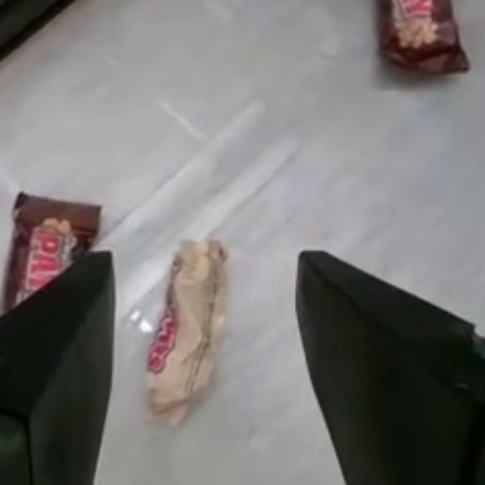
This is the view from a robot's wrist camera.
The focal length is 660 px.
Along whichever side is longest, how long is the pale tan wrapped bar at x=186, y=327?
about 8.0 centimeters
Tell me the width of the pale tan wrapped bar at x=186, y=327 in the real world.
about 2.4 centimeters
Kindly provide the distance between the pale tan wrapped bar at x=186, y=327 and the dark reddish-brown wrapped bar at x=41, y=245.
about 7.2 centimeters
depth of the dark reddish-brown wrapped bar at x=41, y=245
about 28.9 centimeters
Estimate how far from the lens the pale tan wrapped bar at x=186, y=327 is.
about 27.9 centimeters
